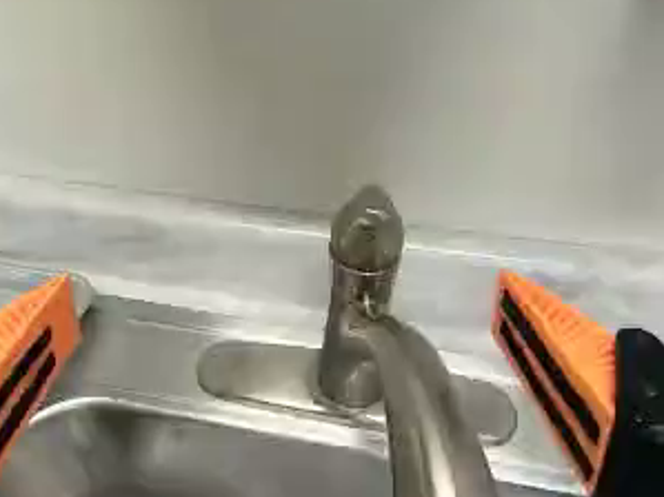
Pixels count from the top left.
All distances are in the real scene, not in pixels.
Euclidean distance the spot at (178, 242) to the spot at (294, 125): 16cm.
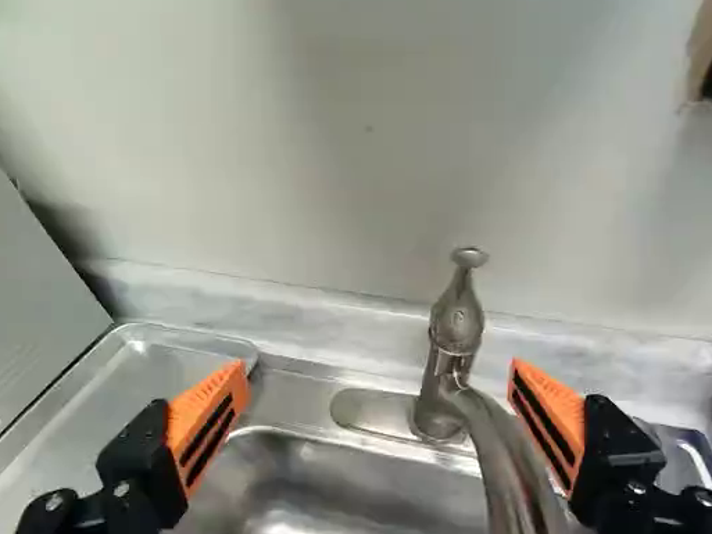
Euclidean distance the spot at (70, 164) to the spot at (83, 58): 14cm.
